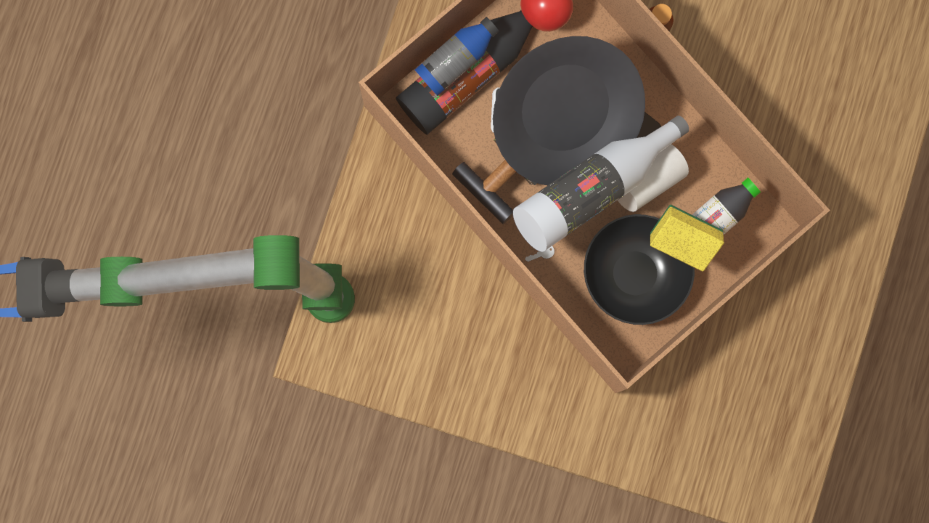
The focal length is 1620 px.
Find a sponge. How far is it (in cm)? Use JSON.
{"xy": [686, 237], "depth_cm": 239.0}
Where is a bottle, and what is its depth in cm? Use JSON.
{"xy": [591, 186], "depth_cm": 235.4}
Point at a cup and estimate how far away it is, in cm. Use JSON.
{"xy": [657, 179], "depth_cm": 245.8}
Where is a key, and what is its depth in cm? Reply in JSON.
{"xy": [542, 254], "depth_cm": 254.5}
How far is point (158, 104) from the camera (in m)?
3.442
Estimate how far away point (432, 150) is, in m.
2.566
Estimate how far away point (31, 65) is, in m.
3.449
